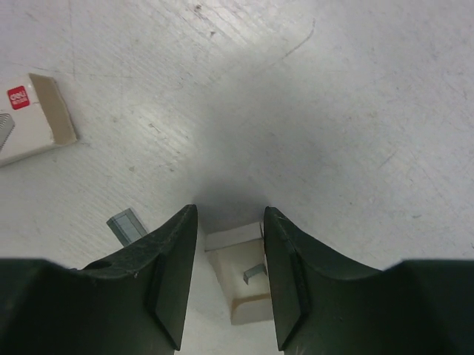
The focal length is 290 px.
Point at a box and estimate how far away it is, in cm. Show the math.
Pixel: (35, 121)
Opposite edges: (14, 80), (38, 152)
Span in the image = sqrt((38 - 14)**2 + (152 - 80)**2) = 76 px
True span ~ 3.1 cm
Depth = focal length * true span / span in the image = 290 * 3.1 / 76 = 11.8 cm
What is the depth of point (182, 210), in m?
0.136
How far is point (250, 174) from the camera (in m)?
0.144
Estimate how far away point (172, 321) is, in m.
0.092
